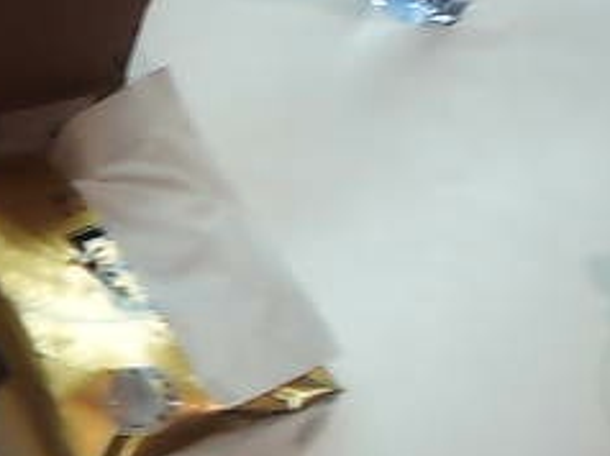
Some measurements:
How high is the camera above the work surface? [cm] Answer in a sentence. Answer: The camera is at 35.3 cm.
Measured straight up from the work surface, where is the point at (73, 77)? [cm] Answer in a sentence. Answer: Its height is 8.0 cm.
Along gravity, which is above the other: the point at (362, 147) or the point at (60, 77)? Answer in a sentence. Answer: The point at (60, 77) is higher.
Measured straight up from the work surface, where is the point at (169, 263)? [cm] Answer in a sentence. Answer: It's 6.2 cm up.
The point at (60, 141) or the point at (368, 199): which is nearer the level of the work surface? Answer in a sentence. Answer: It's the point at (368, 199).
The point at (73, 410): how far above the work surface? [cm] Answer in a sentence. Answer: Its height is 5.4 cm.
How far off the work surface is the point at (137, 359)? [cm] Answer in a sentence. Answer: Its height is 6.3 cm.
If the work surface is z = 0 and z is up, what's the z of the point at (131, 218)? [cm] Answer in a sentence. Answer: It's 6.4 cm up.
